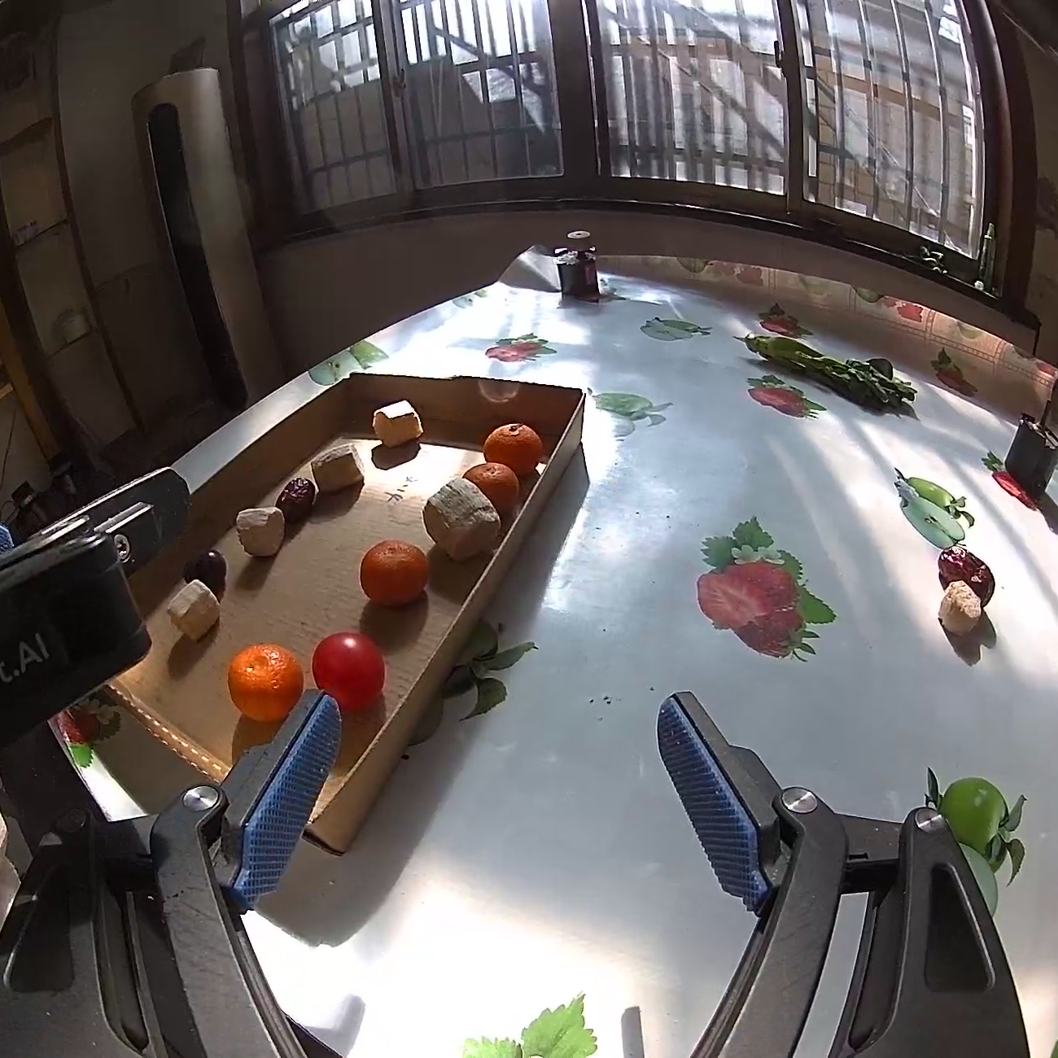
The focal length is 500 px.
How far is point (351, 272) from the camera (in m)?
1.534
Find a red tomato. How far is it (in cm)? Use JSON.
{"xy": [348, 666], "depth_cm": 18.4}
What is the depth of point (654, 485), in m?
0.293
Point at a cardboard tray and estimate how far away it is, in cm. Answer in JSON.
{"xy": [299, 596], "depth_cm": 24.7}
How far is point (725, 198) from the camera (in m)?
0.988
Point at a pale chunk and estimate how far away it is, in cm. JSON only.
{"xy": [461, 519], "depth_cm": 23.9}
